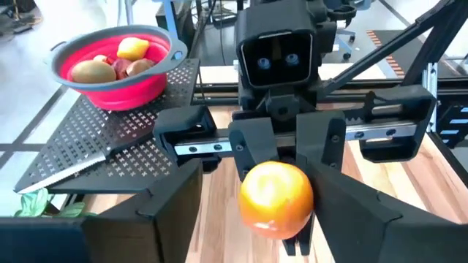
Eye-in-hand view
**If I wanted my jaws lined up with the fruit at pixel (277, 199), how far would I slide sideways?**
0.006 meters to the right

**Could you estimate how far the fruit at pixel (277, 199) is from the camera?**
approximately 0.089 meters

